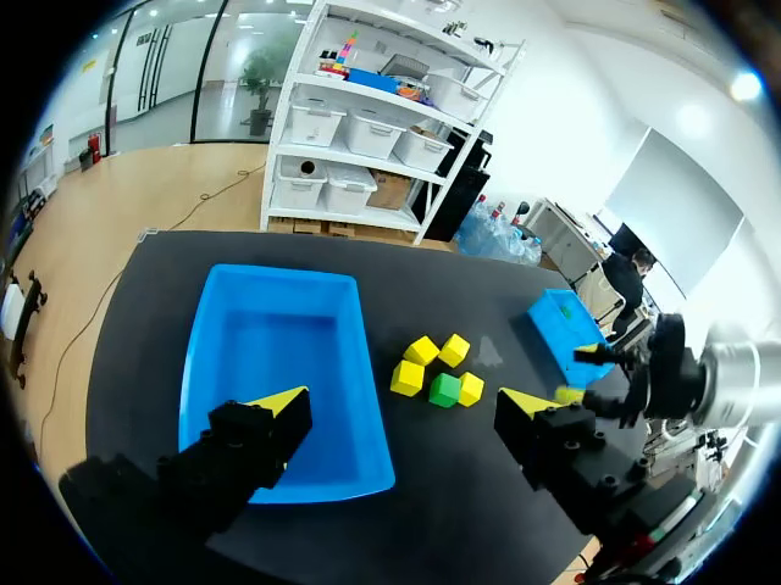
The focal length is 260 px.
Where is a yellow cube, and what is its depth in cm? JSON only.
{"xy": [408, 374], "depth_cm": 29.0}
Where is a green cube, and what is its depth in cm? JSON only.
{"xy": [446, 386], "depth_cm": 29.7}
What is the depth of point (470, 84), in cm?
133.1
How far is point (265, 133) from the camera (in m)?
2.057
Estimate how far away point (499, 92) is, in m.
1.067
